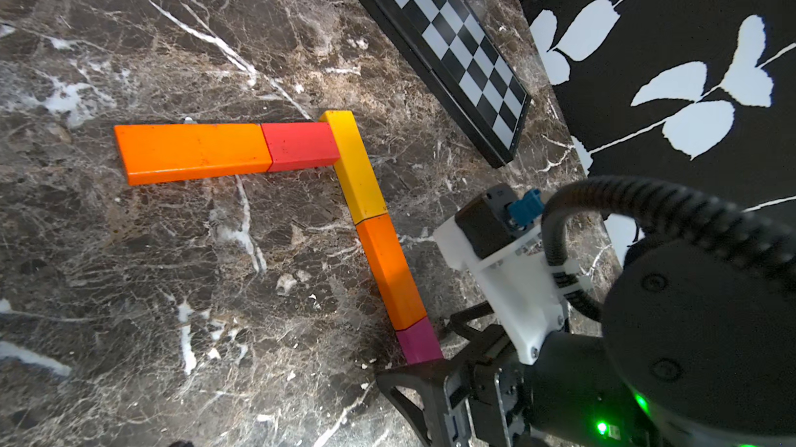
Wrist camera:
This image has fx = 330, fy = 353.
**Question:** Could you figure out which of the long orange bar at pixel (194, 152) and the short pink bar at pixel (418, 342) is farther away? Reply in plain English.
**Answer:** The short pink bar, I'd say.

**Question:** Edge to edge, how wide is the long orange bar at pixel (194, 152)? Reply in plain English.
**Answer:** 3.3 cm, roughly.

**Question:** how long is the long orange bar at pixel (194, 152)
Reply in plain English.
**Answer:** It's 8.8 cm long.

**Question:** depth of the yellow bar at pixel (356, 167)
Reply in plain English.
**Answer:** The depth is 27.7 cm.

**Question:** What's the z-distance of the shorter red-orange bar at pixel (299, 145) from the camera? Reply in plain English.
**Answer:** It's 25.1 cm away.

